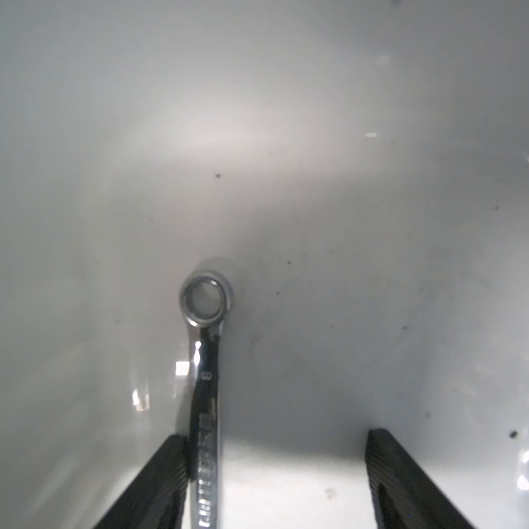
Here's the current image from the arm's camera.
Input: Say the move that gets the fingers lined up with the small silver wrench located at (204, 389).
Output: 0.020m left, 0.018m up.
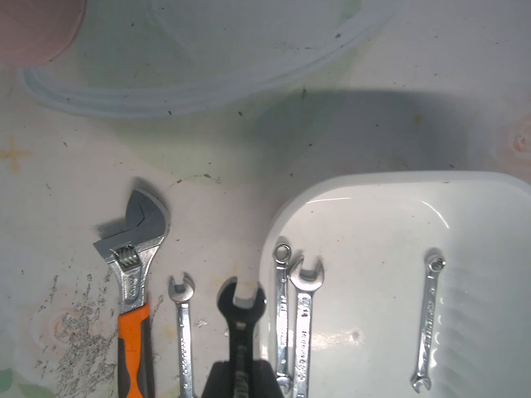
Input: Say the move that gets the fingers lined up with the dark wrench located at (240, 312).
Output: 0.000m right, 0.018m up.
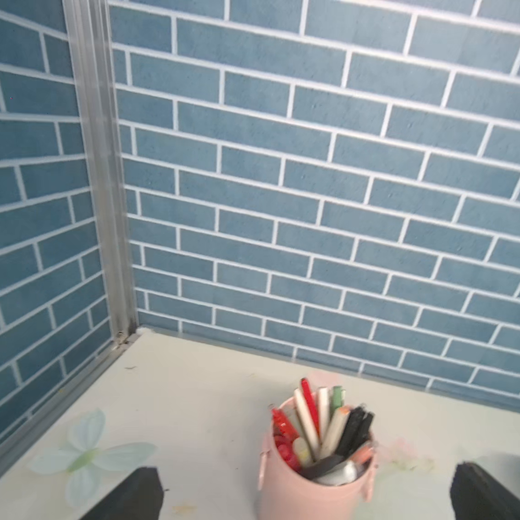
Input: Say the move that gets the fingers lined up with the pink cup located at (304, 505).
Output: 0.000m left, 0.164m down.
